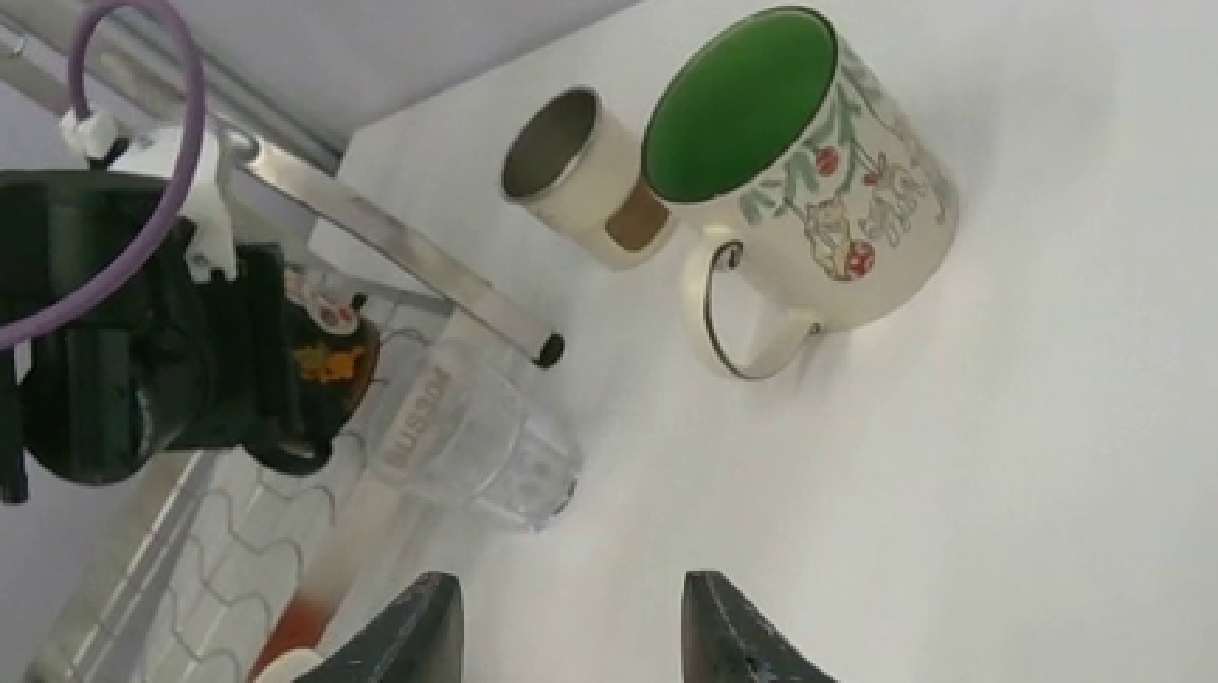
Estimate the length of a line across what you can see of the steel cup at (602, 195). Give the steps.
Physical size: about 10.2 cm
Edges: (530, 123), (655, 248)
Size in the image = sqrt((655 - 530)^2 + (248 - 123)^2) = 177 px
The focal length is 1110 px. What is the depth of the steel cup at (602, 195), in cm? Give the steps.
Depth = focal length * physical size / size in the image = 1110 * 10.2 / 177 = 64.0 cm
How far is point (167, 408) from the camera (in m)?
0.449
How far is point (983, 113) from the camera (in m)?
0.517
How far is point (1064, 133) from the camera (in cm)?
47.9
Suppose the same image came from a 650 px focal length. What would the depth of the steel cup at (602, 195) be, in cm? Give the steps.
Depth = focal length * physical size / size in the image = 650 * 10.2 / 177 = 37.5 cm
